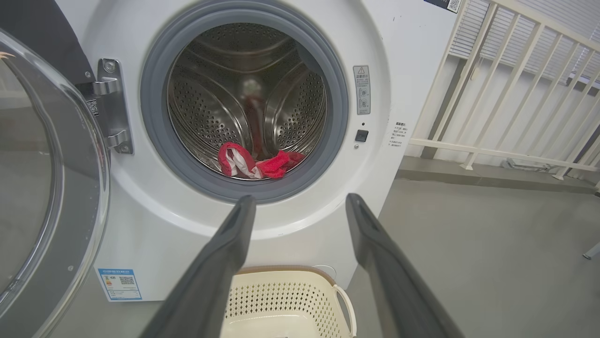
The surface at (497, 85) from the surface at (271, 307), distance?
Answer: 180.4 centimeters
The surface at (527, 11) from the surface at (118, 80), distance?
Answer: 184.1 centimeters
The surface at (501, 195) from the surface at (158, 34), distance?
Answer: 203.8 centimeters
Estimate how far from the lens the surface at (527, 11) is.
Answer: 110.4 centimeters
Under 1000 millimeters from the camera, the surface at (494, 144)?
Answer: no
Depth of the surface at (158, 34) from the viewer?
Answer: 30.5 centimeters
